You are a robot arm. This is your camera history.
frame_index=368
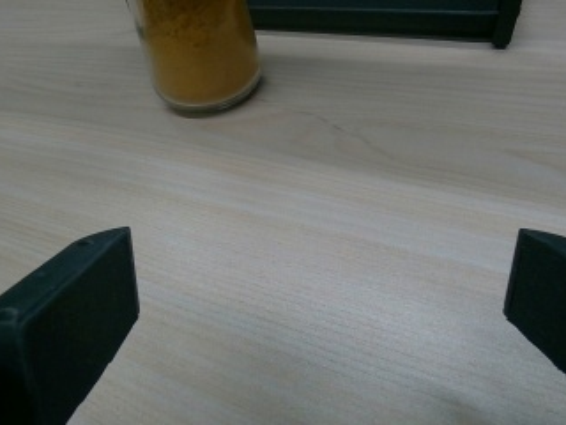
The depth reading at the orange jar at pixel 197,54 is 27 centimeters.
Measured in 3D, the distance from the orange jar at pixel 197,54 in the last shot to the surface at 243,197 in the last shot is 11 centimeters.
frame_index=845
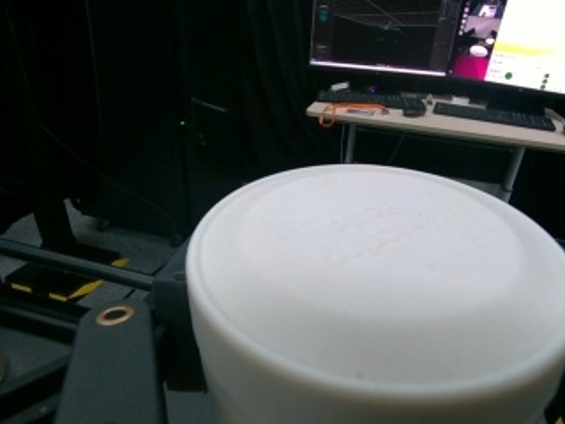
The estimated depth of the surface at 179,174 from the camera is 166 centimeters.
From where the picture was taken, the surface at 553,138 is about 121 centimeters away.
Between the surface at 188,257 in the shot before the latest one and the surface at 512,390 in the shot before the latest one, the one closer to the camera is the surface at 512,390 in the shot before the latest one.
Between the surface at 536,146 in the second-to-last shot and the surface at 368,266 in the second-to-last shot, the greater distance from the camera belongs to the surface at 536,146 in the second-to-last shot.
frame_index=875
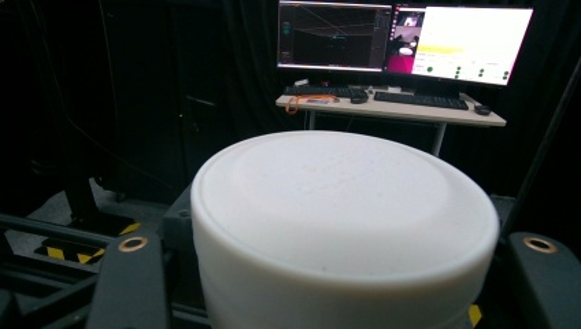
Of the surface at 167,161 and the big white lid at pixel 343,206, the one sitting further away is the surface at 167,161.
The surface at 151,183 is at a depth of 173 centimeters.
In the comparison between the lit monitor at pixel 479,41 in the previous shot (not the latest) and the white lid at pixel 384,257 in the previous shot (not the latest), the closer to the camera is the white lid.
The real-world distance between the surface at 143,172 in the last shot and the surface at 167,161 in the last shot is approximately 19 centimeters.
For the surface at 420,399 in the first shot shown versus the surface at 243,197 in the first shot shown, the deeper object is the surface at 243,197 in the first shot shown.
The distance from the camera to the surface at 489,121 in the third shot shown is 123 centimeters.
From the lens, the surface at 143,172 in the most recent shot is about 170 centimeters away.
